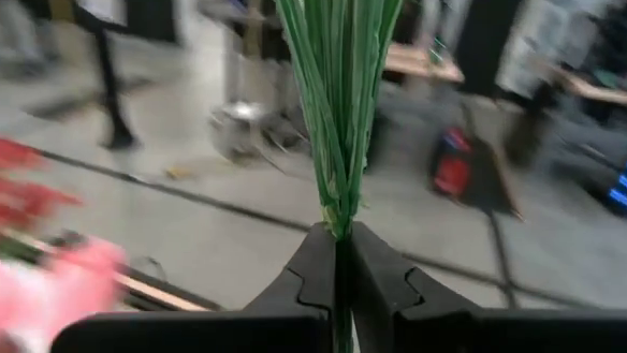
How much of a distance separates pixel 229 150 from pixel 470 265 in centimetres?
201.6

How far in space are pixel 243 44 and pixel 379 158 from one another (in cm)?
156.9

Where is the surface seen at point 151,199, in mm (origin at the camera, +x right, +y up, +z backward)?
(-1065, -149, -2254)

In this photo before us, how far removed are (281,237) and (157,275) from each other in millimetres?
706

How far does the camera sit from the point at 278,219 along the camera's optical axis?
2.197 meters

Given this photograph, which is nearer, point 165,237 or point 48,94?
point 165,237

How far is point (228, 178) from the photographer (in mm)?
2553

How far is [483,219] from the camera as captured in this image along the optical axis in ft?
7.893

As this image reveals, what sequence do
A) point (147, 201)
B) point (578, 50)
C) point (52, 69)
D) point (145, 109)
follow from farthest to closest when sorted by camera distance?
1. point (52, 69)
2. point (145, 109)
3. point (578, 50)
4. point (147, 201)

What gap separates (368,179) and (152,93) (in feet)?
8.999

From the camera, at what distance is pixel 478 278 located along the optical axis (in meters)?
1.894

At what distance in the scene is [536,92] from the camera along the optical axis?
3.010m

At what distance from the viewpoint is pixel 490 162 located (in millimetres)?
3215

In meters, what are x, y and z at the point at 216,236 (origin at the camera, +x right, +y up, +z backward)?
(-0.567, -0.351, -2.007)

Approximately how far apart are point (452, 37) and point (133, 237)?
3.277m

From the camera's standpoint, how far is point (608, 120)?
8.622 ft

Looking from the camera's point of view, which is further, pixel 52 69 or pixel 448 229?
pixel 52 69

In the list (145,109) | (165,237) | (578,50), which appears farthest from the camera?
(145,109)

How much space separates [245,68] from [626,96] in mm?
2991

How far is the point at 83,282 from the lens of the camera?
0.198 meters

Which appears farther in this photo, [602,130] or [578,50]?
[578,50]

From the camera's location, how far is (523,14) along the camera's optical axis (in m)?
3.537

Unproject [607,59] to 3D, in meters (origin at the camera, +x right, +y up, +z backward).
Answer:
(2.302, 0.919, -2.754)
